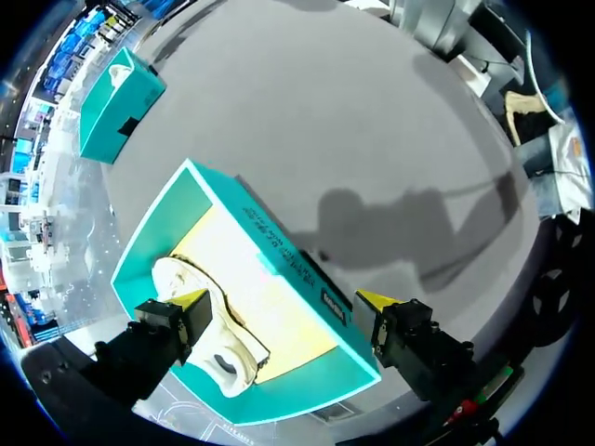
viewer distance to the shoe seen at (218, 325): 28.2 centimeters
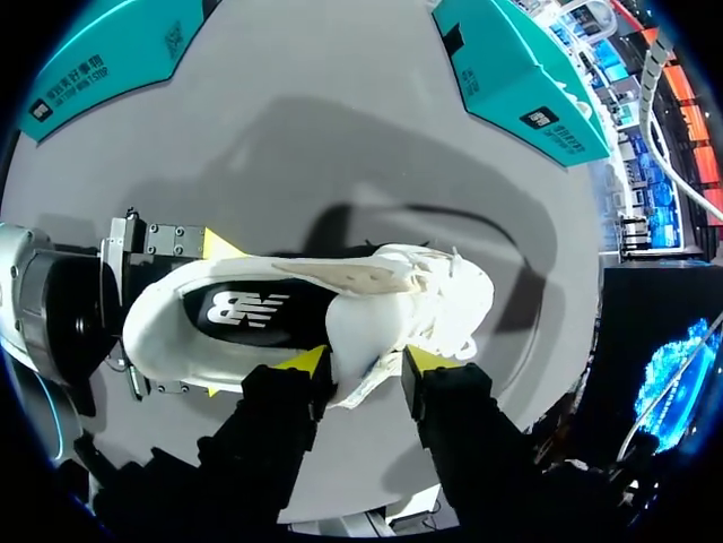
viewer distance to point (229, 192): 18.3 centimeters
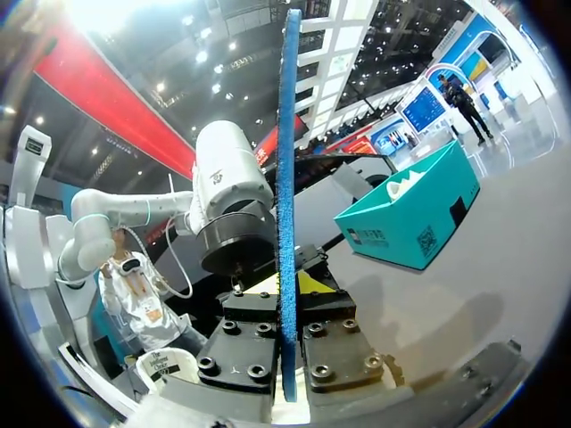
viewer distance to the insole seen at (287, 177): 7.7 centimeters
